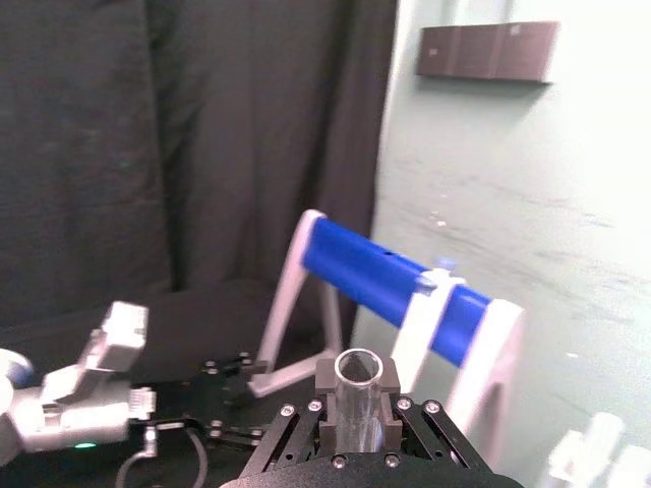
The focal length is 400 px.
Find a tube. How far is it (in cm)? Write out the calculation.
Position in the image: (358, 366)
Endpoints: (336, 401), (379, 401)
Span in the image = 379 - 336 = 43 px
Real span ≈ 1.5 cm
Depth = focal length * real span / span in the image = 400 * 1.5 / 43 = 14.0 cm
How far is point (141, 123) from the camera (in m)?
0.680
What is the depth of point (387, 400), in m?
0.139
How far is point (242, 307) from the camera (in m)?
0.813
